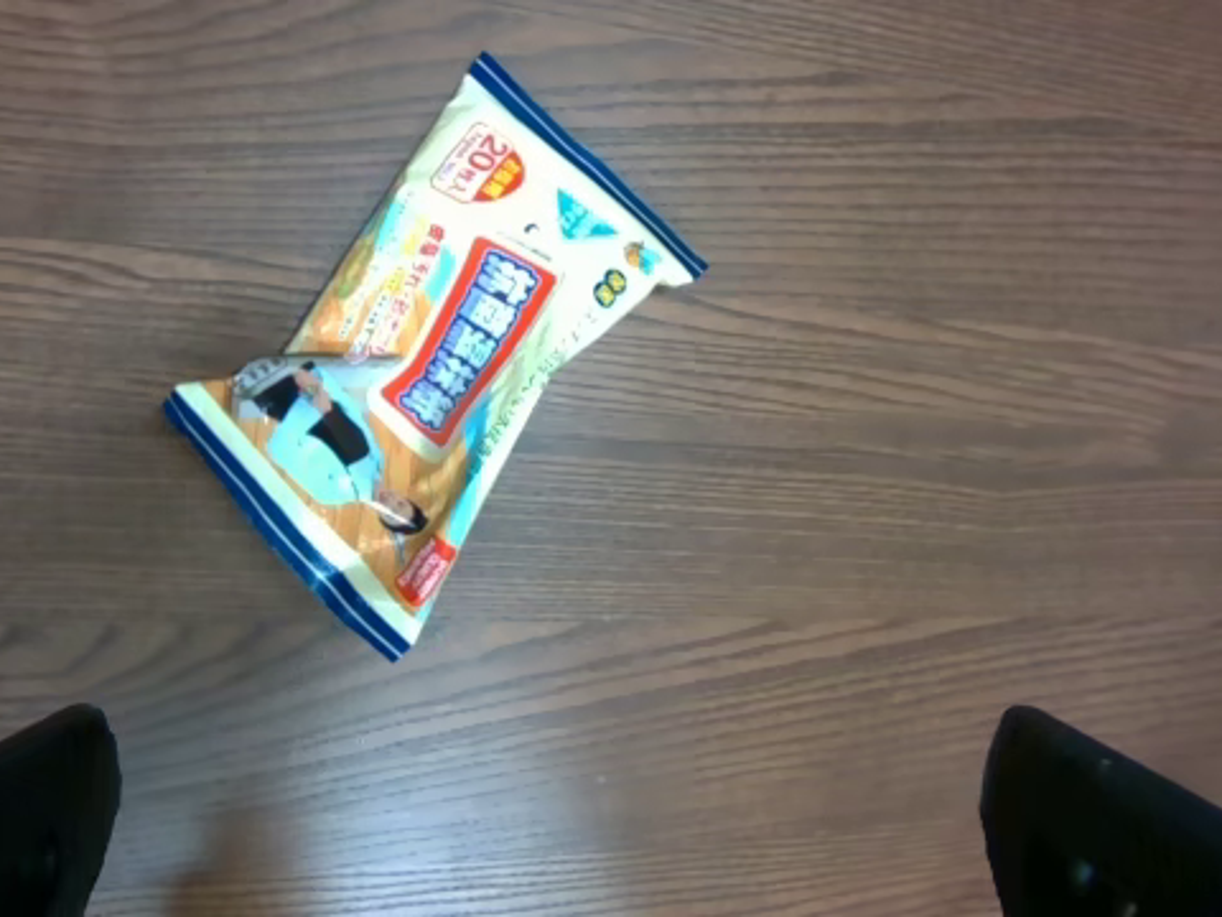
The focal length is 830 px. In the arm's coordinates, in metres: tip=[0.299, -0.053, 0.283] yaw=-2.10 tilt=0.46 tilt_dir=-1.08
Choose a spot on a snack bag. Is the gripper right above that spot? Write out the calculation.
Snack bag: pixel (355, 434)
Spot straight below the gripper: (378, 506)
Error right in the image: about -0.009 m
Error up in the image: about 0.029 m
Image right, in the arm's axes = (cos(yaw), sin(yaw)) = (cos(-2.10), sin(-2.10)) = (-0.505, -0.863)
Image up, in the arm's axes = (-sin(yaw), cos(yaw)) = (0.863, -0.505)
Move = error right * image right + error up * image up = -0.009 * (-0.505, -0.863) + 0.029 * (0.863, -0.505) = (0.030, -0.007) m
Target = tip + move = (0.299, -0.053) + (0.030, -0.007) = (0.329, -0.060) m
Distance to move = sqrt(0.030^2 + (-0.007)^2) = 0.031 m
Lined up (within 0.02 m)? 0.031 >= 0.02, so no
